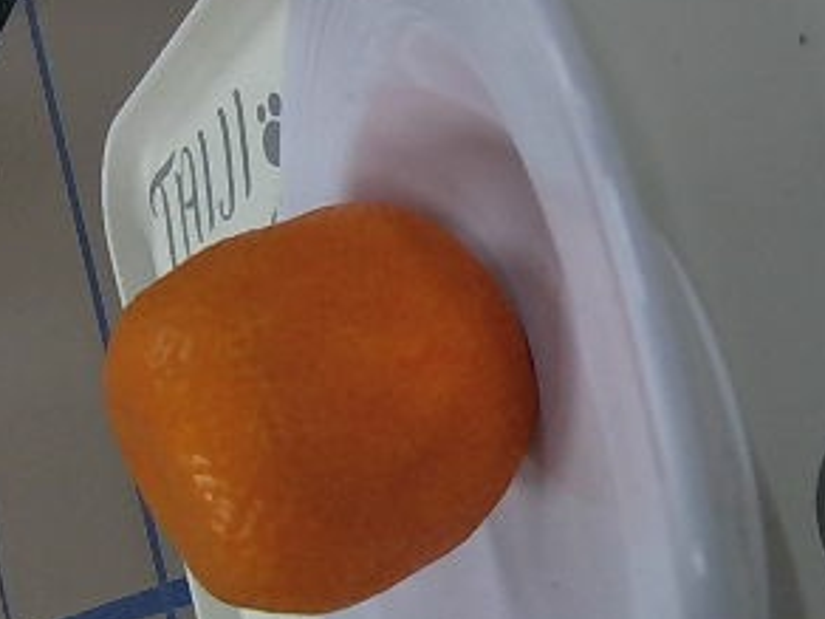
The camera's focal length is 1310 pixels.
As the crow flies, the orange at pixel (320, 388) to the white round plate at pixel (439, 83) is 5.6 centimetres.
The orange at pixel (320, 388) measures 6.8 centimetres across.
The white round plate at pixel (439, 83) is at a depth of 22.2 centimetres.
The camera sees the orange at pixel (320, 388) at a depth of 20.4 centimetres.
